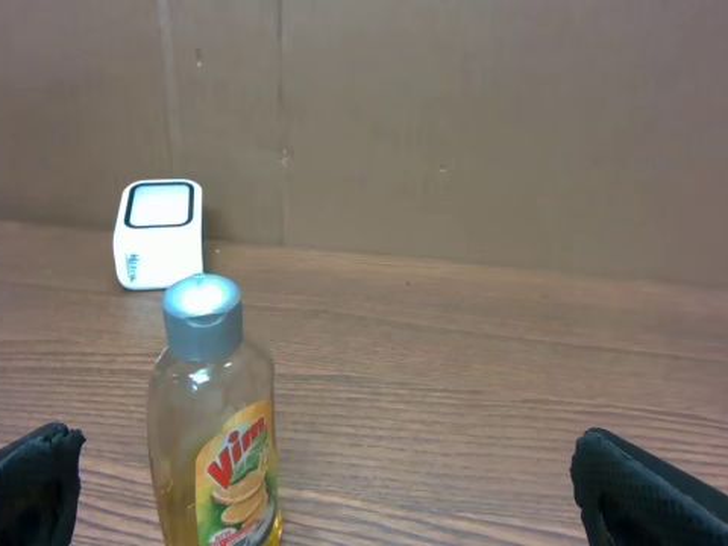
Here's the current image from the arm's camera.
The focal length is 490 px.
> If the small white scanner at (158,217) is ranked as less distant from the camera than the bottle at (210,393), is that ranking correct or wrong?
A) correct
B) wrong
B
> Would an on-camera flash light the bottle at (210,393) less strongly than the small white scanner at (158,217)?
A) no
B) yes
A
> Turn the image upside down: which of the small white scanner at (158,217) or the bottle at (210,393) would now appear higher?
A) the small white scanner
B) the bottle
B
